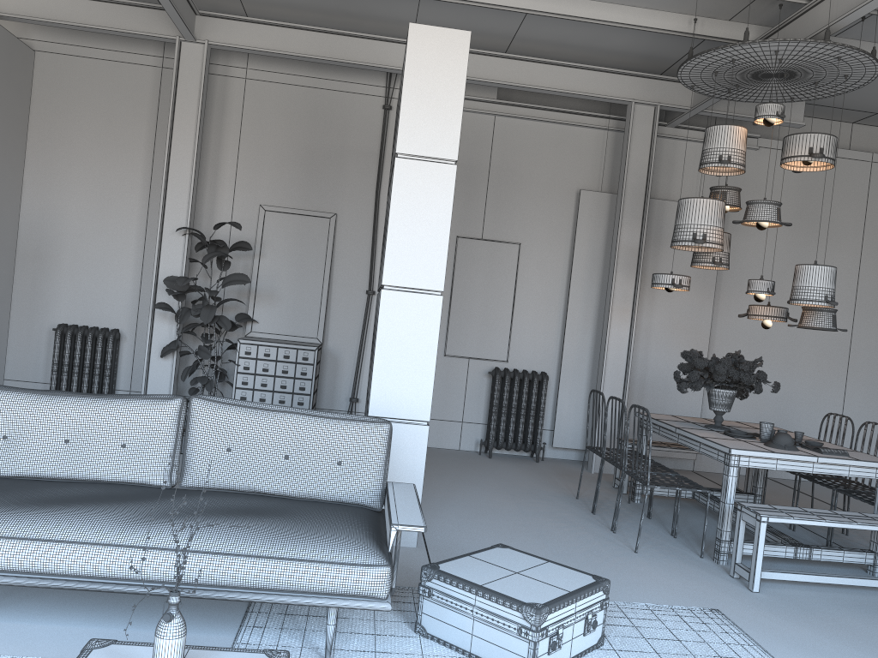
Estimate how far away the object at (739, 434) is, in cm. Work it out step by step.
Edge pixels: (725, 432), (755, 437)
Real size ≈ 23.1 cm
Apparent size = √((755 - 725)² + (437 - 432)²) = 30 px
Focal length ≈ 760 px
Distance = focal length × real size / apparent size = 760 × 23.1 / 30 = 585.2 cm
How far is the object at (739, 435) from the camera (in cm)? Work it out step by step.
Edge pixels: (724, 432), (756, 436)
Real size ≈ 24.2 cm
Apparent size = √((756 - 724)² + (436 - 432)²) = 32 px
Distance = focal length × real size / apparent size = 760 × 24.2 / 32 = 574.8 cm
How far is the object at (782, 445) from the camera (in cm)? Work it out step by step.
Edge pixels: (764, 445), (801, 443)
Real size ≈ 27.9 cm
Apparent size = √((801 - 764)² + (445 - 443)²) = 37 px
Distance = focal length × real size / apparent size = 760 × 27.9 / 37 = 573.1 cm
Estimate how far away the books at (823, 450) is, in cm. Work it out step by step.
Edge pixels: (797, 446), (848, 452)
Real size ≈ 36.6 cm
Apparent size = √((848 - 797)² + (452 - 446)²) = 51 px
Distance = focal length × real size / apparent size = 760 × 36.6 / 51 = 545.4 cm
